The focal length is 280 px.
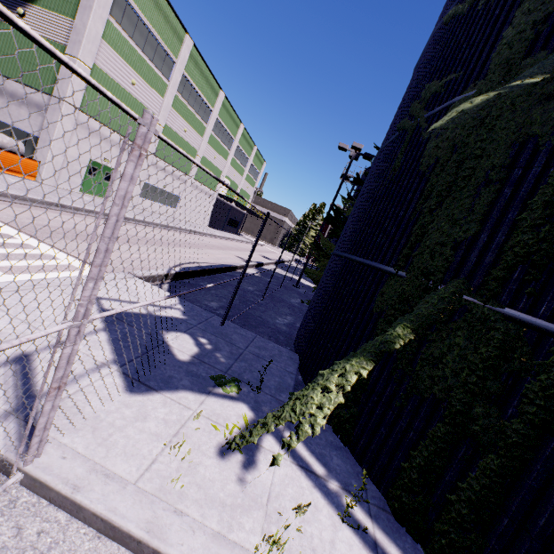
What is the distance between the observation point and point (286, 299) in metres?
14.6

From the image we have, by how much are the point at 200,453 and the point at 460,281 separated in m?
3.78

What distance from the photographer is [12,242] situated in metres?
7.44

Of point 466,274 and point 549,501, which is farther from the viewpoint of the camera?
point 466,274

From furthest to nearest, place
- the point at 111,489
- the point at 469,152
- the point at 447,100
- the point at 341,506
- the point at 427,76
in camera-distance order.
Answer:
the point at 427,76
the point at 447,100
the point at 469,152
the point at 341,506
the point at 111,489

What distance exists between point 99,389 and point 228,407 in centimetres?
170

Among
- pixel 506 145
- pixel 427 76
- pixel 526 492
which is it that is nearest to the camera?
pixel 526 492

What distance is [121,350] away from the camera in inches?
175

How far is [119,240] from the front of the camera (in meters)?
12.4

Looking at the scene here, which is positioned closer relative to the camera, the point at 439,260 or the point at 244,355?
the point at 439,260

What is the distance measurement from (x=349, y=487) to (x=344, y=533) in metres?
0.69

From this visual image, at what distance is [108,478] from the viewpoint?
2.54 meters

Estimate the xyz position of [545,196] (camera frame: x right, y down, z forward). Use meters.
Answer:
(2.98, -0.90, 3.14)

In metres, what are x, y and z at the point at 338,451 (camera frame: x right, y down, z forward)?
(0.92, 2.61, 4.27)

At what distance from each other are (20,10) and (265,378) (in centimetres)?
2572

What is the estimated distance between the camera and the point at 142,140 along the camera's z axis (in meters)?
2.04

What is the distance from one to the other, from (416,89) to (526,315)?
6.14m

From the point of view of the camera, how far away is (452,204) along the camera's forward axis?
405 cm

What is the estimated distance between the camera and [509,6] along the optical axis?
4.46 m

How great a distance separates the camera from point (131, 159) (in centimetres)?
204

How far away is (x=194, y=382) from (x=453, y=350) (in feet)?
12.0

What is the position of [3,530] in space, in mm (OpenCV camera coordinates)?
(-1982, 1834, 2081)

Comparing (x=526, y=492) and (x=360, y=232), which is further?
(x=360, y=232)
